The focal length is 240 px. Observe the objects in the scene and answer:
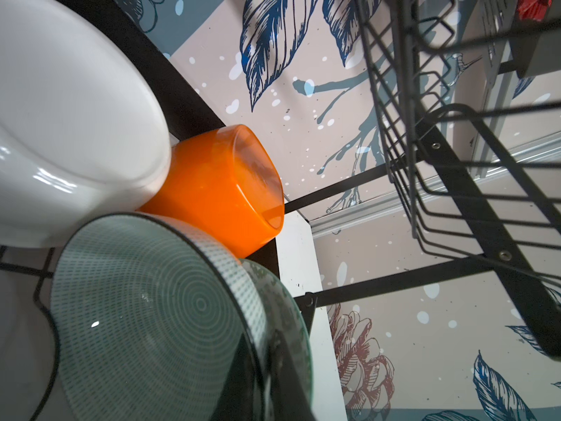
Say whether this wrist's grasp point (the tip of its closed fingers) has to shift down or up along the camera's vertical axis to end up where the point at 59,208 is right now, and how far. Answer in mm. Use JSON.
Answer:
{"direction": "up", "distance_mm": 50}

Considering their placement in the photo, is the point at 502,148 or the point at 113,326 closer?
the point at 113,326

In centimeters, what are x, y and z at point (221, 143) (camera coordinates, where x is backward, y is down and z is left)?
(-17.2, -4.7, 4.4)

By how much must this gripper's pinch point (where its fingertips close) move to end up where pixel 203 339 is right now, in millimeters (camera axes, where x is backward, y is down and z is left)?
(-30, 16, 33)

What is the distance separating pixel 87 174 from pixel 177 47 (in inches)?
11.80

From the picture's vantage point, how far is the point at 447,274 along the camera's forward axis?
18.6 centimetres

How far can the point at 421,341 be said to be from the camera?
0.54 m

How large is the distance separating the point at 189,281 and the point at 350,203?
0.63 m

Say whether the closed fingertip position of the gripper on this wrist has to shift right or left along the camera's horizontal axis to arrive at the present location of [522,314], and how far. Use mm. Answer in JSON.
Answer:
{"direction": "right", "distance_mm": 155}

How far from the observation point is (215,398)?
0.375ft

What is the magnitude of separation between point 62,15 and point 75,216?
0.301ft

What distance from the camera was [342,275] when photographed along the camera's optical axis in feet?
2.23

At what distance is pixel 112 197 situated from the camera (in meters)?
0.10

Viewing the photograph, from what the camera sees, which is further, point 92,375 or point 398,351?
point 398,351

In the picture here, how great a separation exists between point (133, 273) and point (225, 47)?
32.5cm

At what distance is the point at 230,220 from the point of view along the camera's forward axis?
0.558 ft

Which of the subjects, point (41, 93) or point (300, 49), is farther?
point (300, 49)

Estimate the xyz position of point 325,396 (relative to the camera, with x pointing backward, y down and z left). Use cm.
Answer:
(-42.4, 30.4, -7.6)

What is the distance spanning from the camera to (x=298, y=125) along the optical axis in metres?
0.46

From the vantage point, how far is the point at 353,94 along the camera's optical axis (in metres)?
0.43

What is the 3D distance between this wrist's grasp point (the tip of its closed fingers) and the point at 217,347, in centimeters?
4.0

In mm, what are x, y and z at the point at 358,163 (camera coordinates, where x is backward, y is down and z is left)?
(-576, -105, -183)

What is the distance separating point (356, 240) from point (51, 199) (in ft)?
2.28

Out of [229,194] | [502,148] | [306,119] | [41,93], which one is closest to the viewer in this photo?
[41,93]

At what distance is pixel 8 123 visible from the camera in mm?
74

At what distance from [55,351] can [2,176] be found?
82mm

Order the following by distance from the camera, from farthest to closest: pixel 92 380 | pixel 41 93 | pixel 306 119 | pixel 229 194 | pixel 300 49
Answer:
pixel 306 119 > pixel 300 49 > pixel 229 194 > pixel 92 380 > pixel 41 93
